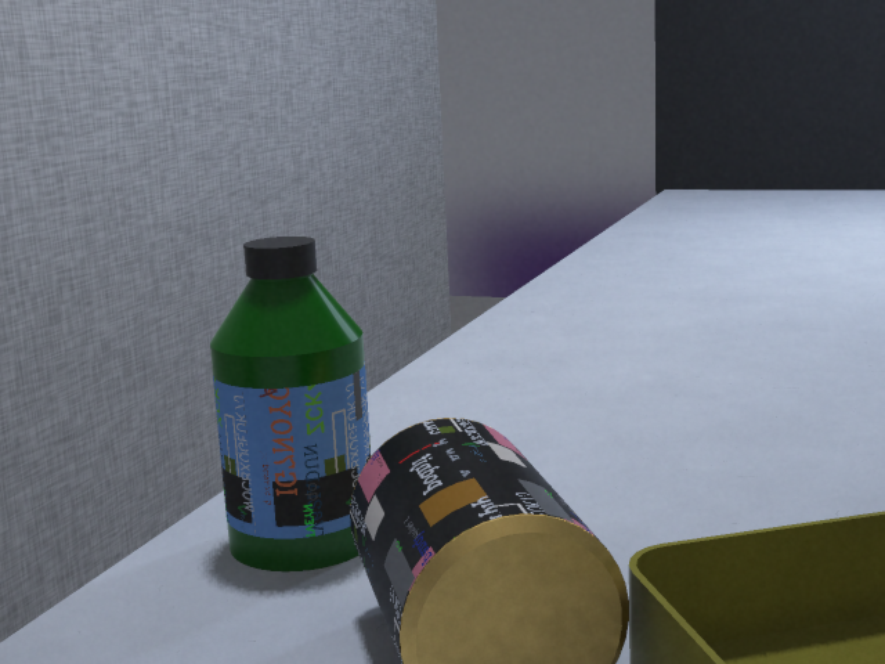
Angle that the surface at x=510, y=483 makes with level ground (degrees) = 12
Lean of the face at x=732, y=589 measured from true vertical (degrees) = 0
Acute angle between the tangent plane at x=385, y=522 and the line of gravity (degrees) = 31
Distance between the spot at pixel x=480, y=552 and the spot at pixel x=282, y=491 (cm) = 15.9
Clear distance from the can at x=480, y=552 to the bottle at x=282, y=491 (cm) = 3.9
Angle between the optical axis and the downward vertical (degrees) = 76
